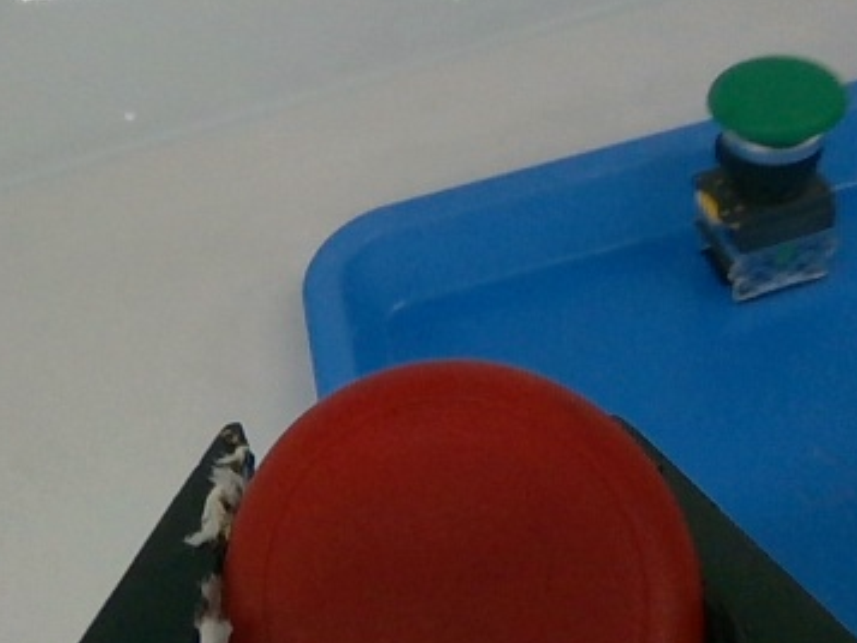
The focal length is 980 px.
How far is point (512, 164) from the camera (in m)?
0.402
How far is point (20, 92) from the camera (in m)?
0.475
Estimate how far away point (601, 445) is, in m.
0.075
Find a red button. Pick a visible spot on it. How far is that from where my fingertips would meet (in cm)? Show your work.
Where the fingertips would meet: at (420, 461), depth ~ 10.0 cm
Red button: at (464, 577), depth ~ 7.2 cm
Ahead = object depth - fingertip depth = 7.2 - 10.0 = -2.8 cm
Right of the fingertips ~ 0.1 cm
Down from the fingertips ~ 0.2 cm
Straight-line distance = sqrt(ahead**2 + right**2 + down**2) = sqrt((-2.8)**2 + 0.1**2 + 0.2**2) = 2.8 cm
